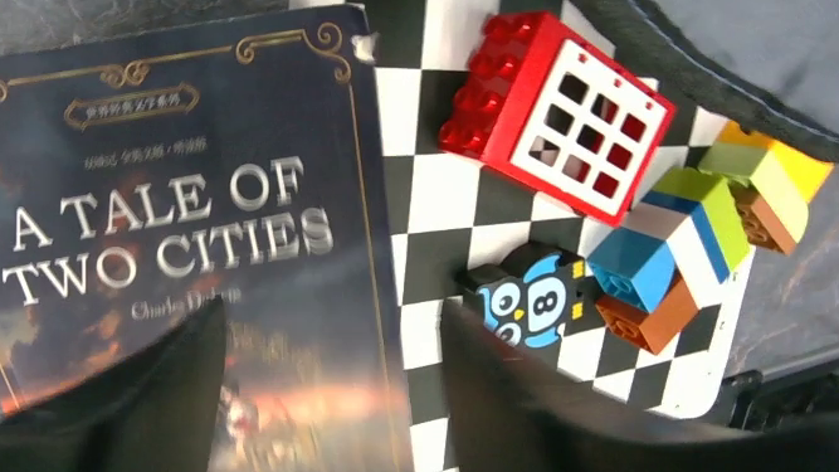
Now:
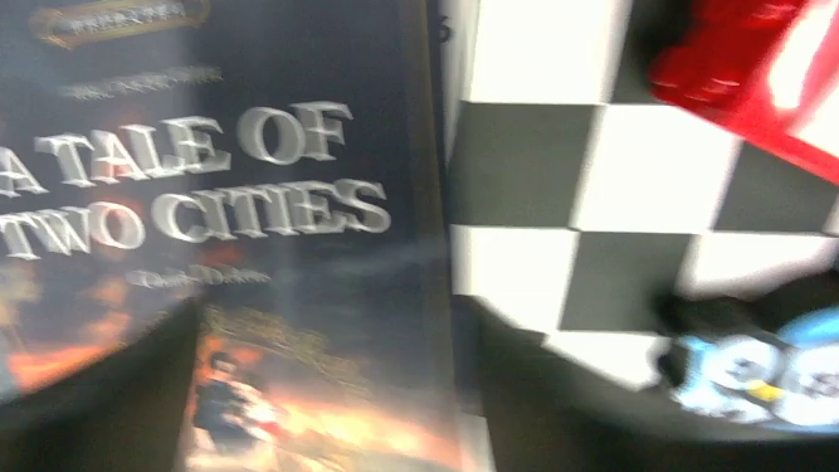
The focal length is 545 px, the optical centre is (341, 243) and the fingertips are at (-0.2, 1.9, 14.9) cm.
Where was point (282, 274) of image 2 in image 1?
[252, 292]
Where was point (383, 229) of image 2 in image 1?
[327, 251]
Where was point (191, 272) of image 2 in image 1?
[176, 299]
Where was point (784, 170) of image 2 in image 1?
[502, 186]
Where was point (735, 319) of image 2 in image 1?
[500, 274]
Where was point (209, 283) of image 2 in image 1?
[190, 307]
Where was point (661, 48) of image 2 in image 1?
[443, 122]
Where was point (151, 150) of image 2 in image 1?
[146, 204]
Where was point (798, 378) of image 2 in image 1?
[530, 302]
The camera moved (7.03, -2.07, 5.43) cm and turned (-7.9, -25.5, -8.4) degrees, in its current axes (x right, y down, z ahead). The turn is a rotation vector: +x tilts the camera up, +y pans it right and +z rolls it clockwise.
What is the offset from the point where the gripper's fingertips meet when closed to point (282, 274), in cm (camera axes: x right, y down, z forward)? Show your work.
Match in image 1: (252, 292)
Lens distortion: small
Corrected for the turn = (252, 292) rotated by (7.9, 25.5, 8.4) degrees = (498, 221)
Disparity in x = 498 − 282 = 216 px
Pixels from centre = 498 − 341 = 157 px
Depth = (focal length × move right − pixels from centre × move ahead) / disparity = (545 × 7.03 − 157 × 5.43) / 216 = (3831.35 − 852.51) / 216 = 2978.84 / 216 = 13.8 cm
Right of the camera = (x − centre x) × depth / focal length = (282 − 341) × 13.8 / 545 = -1.5 cm
Down from the camera = (y − centre y) × depth / focal length = (274 − 243) × 13.8 / 545 = 0.8 cm
Offset = (right, down, depth) − fingertips = (-1.5, 0.8, 13.8) − (-0.2, 1.9, 14.9) = (-1.3, -1.1, -1.1) cm
Between the fingers? maybe
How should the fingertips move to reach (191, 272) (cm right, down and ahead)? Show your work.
Match in image 1: (176, 299)
Lens distortion: small
Corrected for the turn = (176, 299) rotated by (7.9, 25.5, 8.4) degrees = (423, 216)
Disparity in x = 423 − 191 = 232 px
Pixels from centre = 423 − 341 = 82 px
Depth = (focal length × move right − pixels from centre × move ahead) / disparity = (545 × 7.03 − 82 × 5.43) / 232 = (3831.35 − 445.26) / 232 = 3386.09 / 232 = 14.6 cm
Right of the camera = (x − centre x) × depth / focal length = (191 − 341) × 14.6 / 545 = -4.0 cm
Down from the camera = (y − centre y) × depth / focal length = (272 − 243) × 14.6 / 545 = 0.8 cm
Offset = (right, down, depth) − fingertips = (-4.0, 0.8, 14.6) − (-0.2, 1.9, 14.9) = (-3.8, -1.1, -0.3) cm
Between the fingers? maybe
